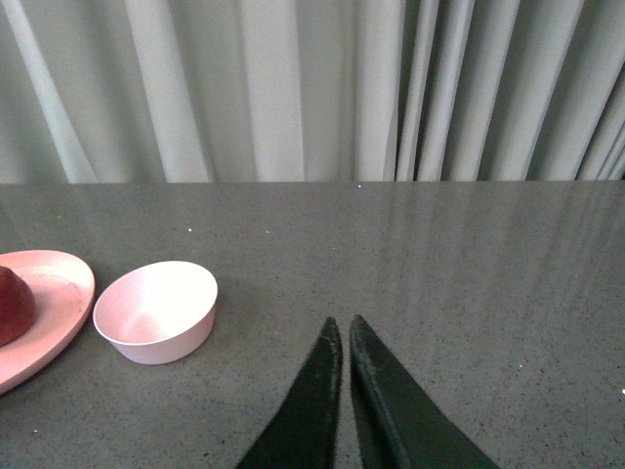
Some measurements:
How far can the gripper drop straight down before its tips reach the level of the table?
23 centimetres
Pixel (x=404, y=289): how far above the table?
0 centimetres
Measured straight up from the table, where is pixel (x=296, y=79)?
18 centimetres
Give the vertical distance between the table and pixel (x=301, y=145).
8 centimetres
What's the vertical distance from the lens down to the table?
30 centimetres
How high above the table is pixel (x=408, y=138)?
9 centimetres
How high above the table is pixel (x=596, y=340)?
0 centimetres
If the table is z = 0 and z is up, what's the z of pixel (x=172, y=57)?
22 centimetres
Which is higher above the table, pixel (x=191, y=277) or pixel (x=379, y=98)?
Pixel (x=379, y=98)
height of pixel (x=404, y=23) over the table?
26 centimetres
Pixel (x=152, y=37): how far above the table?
24 centimetres
